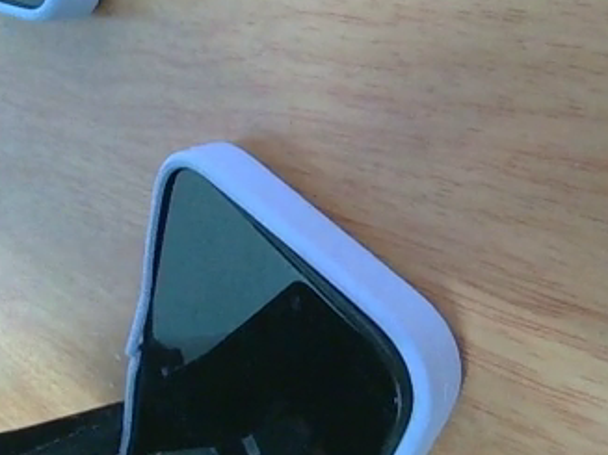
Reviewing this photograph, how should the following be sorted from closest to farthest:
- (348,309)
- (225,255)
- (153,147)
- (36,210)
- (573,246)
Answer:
(573,246) → (348,309) → (225,255) → (153,147) → (36,210)

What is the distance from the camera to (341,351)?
0.419 ft

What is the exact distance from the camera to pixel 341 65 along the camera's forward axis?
0.415 ft

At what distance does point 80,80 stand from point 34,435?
9.0 centimetres

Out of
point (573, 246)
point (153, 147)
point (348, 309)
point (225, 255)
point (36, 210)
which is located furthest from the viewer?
point (36, 210)

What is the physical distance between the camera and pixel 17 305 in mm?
266

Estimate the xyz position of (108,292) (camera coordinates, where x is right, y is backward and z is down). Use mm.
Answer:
(-54, -213, 18)

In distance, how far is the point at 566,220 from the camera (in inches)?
3.98

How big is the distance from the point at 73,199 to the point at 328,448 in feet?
0.377

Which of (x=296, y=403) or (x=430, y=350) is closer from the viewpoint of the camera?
(x=430, y=350)

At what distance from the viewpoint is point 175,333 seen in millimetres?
167

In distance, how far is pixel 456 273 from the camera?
0.118m

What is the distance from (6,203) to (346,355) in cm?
16.5

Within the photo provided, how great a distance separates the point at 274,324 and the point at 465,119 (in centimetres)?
5.5

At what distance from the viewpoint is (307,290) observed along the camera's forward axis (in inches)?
5.13

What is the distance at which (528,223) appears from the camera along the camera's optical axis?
10.6 cm

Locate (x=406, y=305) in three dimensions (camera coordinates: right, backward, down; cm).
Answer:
(1.7, -12.1, 1.3)

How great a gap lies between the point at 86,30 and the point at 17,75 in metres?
0.045

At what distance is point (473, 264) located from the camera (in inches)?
4.54

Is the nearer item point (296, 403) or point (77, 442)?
point (296, 403)

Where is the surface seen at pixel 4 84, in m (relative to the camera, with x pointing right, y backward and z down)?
(-0.089, -0.229, -0.043)

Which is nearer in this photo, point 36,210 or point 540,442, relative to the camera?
point 540,442

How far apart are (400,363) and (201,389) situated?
0.062 metres
